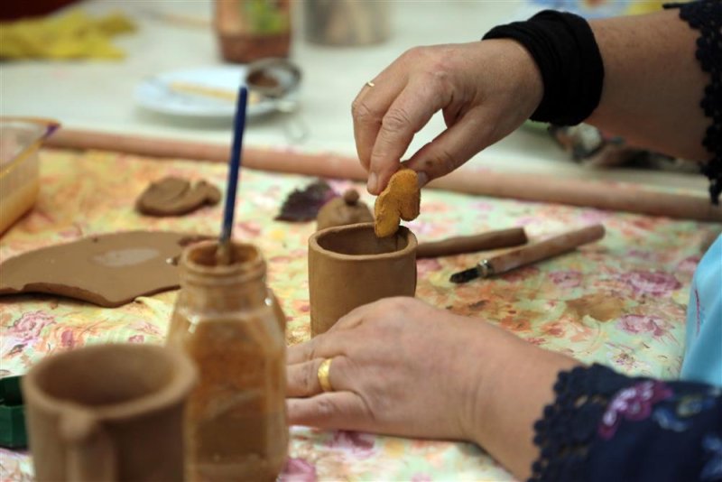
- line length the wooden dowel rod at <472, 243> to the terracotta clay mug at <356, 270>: 9.4 inches
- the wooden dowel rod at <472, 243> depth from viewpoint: 47.8 inches
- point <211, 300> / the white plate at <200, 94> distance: 32.2 inches
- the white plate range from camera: 63.8 inches
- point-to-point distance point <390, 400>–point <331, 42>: 41.4 inches
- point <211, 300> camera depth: 32.8 inches
